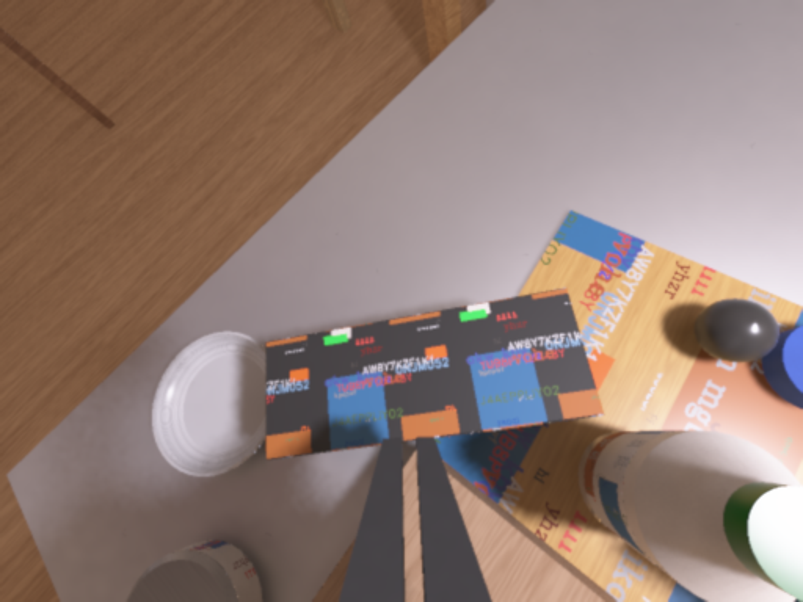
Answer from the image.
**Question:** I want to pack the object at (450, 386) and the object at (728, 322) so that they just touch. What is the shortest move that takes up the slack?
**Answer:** 0.086 m.

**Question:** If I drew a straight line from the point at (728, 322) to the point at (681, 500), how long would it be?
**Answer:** 0.138 m.

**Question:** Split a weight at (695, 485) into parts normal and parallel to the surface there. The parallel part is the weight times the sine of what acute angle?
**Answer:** 57°.

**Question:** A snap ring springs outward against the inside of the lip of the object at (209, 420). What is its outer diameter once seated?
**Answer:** 0.105 m.

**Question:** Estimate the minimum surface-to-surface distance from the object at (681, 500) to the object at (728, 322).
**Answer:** 0.062 m.

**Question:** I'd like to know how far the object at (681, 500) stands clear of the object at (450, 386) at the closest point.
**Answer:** 0.019 m.

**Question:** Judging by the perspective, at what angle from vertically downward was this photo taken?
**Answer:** 22°.

